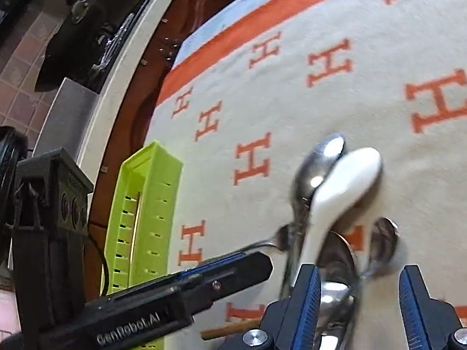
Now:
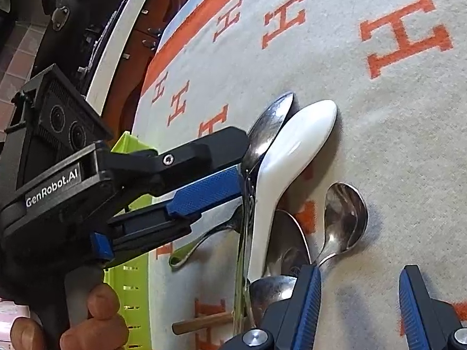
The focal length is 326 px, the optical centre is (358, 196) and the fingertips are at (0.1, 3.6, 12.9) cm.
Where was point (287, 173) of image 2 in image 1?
[340, 204]
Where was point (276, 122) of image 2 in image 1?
[329, 160]
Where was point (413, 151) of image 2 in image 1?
[447, 194]
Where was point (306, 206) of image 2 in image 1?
[355, 229]
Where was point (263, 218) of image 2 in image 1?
[315, 238]
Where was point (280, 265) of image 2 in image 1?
[324, 276]
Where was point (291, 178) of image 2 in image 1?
[344, 209]
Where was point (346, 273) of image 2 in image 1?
[385, 283]
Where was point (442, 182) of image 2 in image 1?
out of view
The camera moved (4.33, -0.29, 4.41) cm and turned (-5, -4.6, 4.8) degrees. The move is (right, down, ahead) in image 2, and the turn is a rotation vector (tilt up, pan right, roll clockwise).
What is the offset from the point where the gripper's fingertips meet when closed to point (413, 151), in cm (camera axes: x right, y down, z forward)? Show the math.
Match in image 1: (447, 194)
Lens distortion: small
With the camera's turn undone = (447, 194) rotated by (5, 4.6, -4.8) degrees = (475, 156)
Disparity in x = 475 − 413 = 62 px
Pixels from centre = 475 − 358 = 117 px
Depth = (focal length × move right − pixels from centre × move ahead) / disparity = (326 × 4.33 − 117 × 4.41) / 62 = (1411.58 − 515.97) / 62 = 895.61 / 62 = 14.4 cm
Right of the camera = (x − centre x) × depth / focal length = (413 − 358) × 14.4 / 326 = 2.4 cm
Down from the camera = (y − centre y) × depth / focal length = (151 − 196) × 14.4 / 326 = -2.0 cm
Offset = (right, down, depth) − fingertips = (2.4, -2.0, 14.4) − (0.1, 3.6, 12.9) = (2.3, -5.6, 1.5) cm
Between the fingers? no
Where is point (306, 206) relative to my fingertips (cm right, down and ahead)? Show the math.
Match in image 1: (355, 229)
Lens distortion: small
With the camera's turn undone = (355, 229) rotated by (5, 4.6, -4.8) degrees = (383, 200)
Disparity in x = 383 − 306 = 77 px
Pixels from centre = 383 − 358 = 25 px
Depth = (focal length × move right − pixels from centre × move ahead) / disparity = (326 × 4.33 − 25 × 4.41) / 77 = (1411.58 − 110.25) / 77 = 1301.33 / 77 = 16.9 cm
Right of the camera = (x − centre x) × depth / focal length = (306 − 358) × 16.9 / 326 = -2.7 cm
Down from the camera = (y − centre y) × depth / focal length = (206 − 196) × 16.9 / 326 = 0.5 cm
Offset = (right, down, depth) − fingertips = (-2.7, 0.5, 16.9) − (0.1, 3.6, 12.9) = (-2.8, -3.1, 4.0) cm
Between the fingers? no
